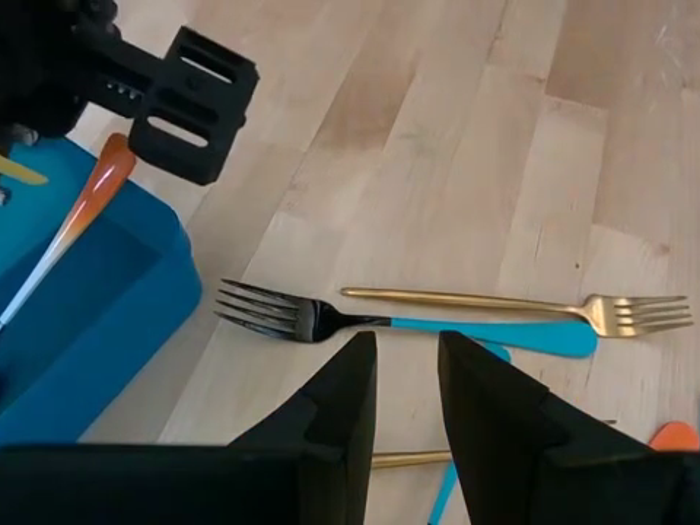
Drag the orange-and-white handle at x=115, y=162 horizontally toward the nearest side edge of the frame. Which of its sides is at the front, right or left?
=> left
If a tape measure were stretched from the gold fork at x=621, y=315 to the orange-and-white handle at x=115, y=162, which way would it unroll in the image, left or right?
=> left
If the gold fork at x=621, y=315 drifted to the left in the image, would it gain clearance from the dark fork at x=285, y=315?
=> no
